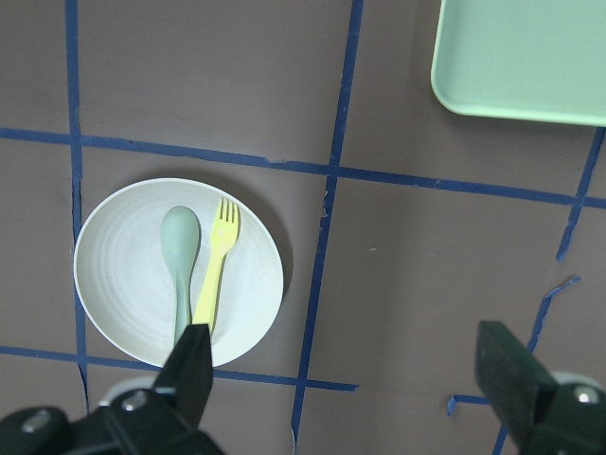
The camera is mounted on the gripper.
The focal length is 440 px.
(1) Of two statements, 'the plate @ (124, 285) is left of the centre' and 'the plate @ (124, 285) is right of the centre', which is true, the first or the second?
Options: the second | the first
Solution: the first
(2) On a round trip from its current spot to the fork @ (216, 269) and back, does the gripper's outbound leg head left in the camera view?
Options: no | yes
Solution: yes
